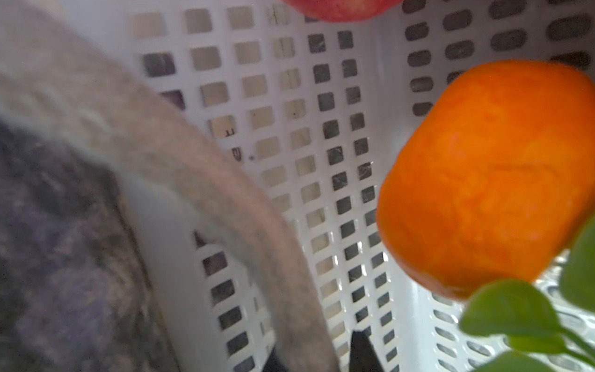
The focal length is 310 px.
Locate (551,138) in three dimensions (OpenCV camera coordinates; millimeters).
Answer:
(49, -9, 57)

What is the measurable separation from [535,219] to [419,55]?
3.30 inches

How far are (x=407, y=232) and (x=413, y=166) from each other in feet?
0.053

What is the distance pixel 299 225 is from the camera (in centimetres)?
12.7

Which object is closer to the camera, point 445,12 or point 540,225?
point 540,225

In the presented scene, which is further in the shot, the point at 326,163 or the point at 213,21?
the point at 326,163

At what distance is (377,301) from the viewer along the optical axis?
0.507 ft

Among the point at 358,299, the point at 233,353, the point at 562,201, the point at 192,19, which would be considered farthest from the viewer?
the point at 358,299

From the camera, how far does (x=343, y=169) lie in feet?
0.438

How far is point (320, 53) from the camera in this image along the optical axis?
0.120m

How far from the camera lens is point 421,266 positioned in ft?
0.257

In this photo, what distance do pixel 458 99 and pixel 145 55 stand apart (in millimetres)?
86

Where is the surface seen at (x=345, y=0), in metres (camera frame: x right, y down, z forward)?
(0.013, -0.045, 0.078)

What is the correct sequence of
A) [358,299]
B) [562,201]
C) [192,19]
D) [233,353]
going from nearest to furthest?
[562,201], [192,19], [233,353], [358,299]

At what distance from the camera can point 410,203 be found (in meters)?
0.077

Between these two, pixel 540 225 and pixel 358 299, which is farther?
pixel 358 299

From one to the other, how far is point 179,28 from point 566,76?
0.101m

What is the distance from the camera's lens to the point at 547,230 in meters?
0.060

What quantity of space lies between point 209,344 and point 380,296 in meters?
0.081

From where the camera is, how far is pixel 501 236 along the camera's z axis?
0.064 metres

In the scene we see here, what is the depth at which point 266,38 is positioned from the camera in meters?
0.109

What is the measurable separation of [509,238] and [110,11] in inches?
4.44

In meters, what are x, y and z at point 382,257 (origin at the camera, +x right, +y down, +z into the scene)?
(0.042, 0.032, 0.152)
